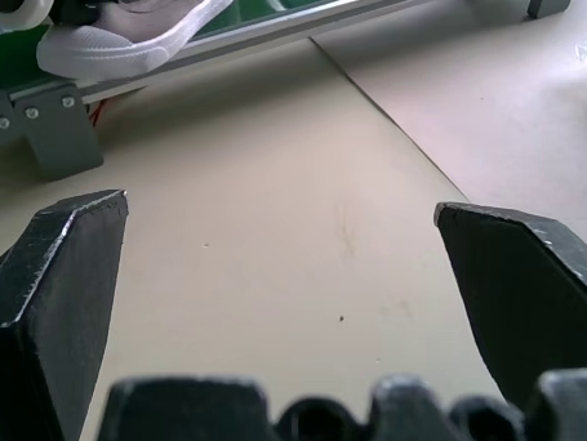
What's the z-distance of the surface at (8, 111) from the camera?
The camera is 28.3 cm from the surface at (8, 111).
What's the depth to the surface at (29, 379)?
Somewhere near 5.9 cm.
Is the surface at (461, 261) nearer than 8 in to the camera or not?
Yes.
